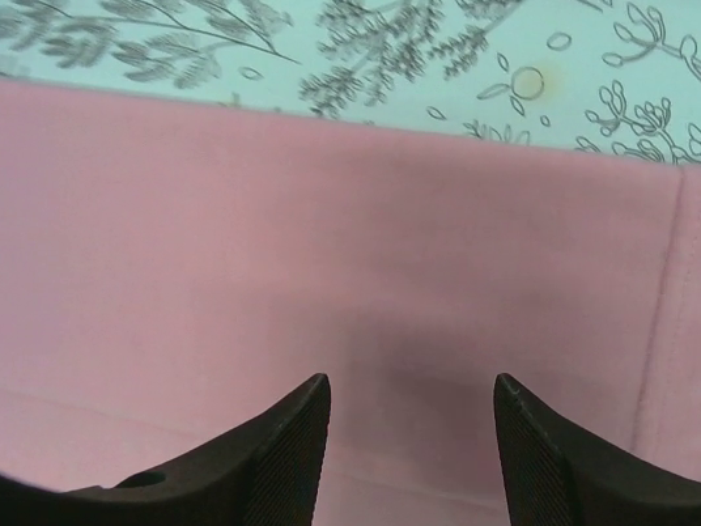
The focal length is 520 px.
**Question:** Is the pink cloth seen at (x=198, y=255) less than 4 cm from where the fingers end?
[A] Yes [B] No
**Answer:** B

